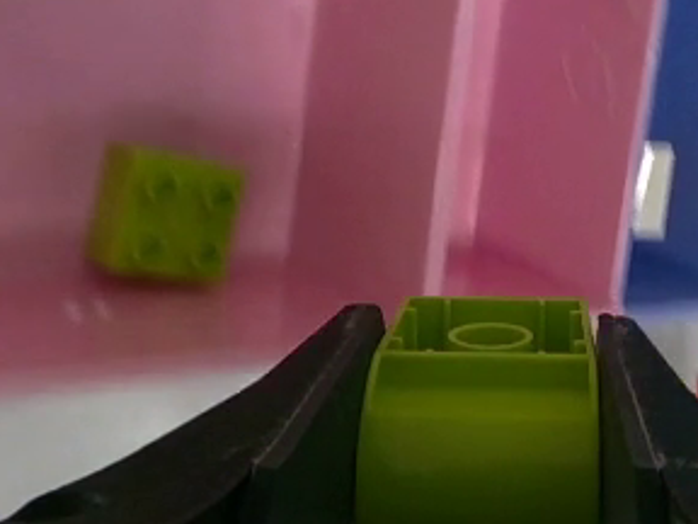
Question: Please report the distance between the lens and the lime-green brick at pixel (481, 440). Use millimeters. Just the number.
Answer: 119

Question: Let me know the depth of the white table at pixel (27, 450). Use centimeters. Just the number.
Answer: 27.5

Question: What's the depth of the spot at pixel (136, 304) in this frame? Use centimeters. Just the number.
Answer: 24.7

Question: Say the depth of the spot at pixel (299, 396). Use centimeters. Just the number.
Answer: 10.8

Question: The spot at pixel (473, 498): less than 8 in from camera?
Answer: Yes

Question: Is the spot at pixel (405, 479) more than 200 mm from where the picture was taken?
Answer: No

